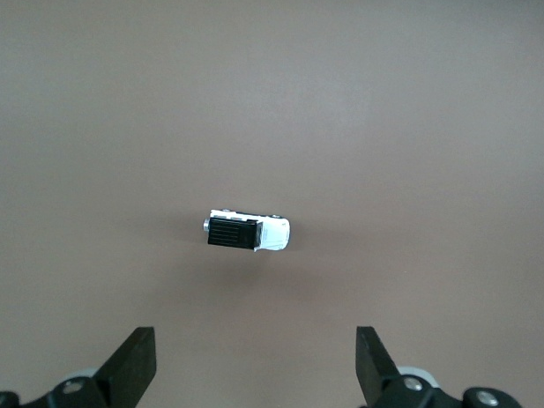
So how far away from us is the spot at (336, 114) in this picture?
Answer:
around 53.3 cm
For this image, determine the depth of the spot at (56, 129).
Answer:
around 54.4 cm
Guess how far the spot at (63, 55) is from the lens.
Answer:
around 52.8 cm
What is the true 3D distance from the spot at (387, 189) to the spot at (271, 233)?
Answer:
around 20.1 cm
